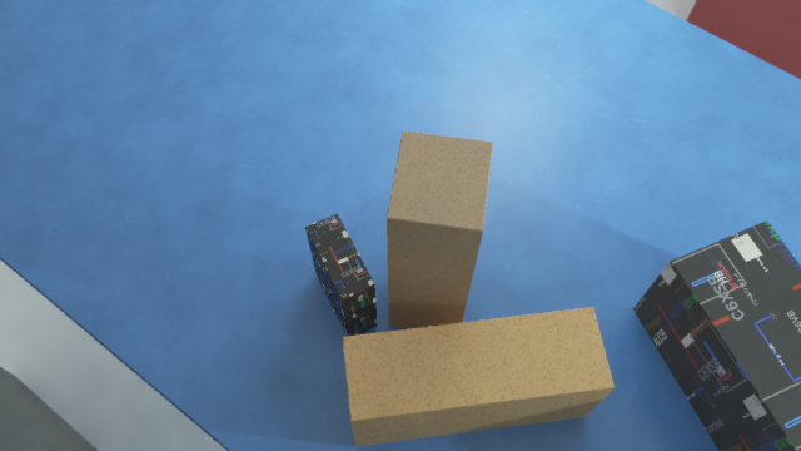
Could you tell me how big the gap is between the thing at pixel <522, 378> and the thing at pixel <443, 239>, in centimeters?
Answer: About 2.5 cm.
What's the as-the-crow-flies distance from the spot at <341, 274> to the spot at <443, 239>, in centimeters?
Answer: About 14.0 cm.
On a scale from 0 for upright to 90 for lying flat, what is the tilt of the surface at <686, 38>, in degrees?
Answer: About 90°.
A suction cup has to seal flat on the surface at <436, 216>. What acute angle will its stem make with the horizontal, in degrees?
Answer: About 90°.
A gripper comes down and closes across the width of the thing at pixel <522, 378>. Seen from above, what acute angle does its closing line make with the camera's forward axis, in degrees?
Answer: About 7°.
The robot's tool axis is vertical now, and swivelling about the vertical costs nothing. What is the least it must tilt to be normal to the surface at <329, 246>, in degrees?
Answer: About 0°.
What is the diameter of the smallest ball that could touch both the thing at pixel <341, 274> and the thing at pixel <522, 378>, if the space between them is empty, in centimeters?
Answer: About 3.5 cm.
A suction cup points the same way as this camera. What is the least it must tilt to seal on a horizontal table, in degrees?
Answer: About 27°.
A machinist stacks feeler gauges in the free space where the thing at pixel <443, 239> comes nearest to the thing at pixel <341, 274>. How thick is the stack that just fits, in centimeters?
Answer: About 1.2 cm.
